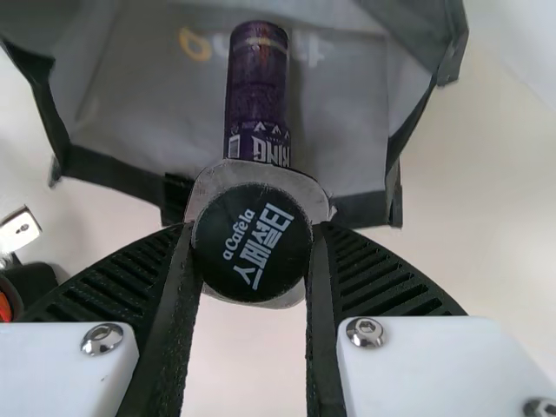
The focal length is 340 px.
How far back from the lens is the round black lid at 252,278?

Somewhere near 10.8 cm.

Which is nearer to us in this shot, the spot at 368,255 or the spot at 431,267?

That would be the spot at 368,255.

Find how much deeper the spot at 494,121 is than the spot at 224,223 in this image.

The spot at 494,121 is farther by 29.5 cm.

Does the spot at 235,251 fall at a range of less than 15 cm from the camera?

yes

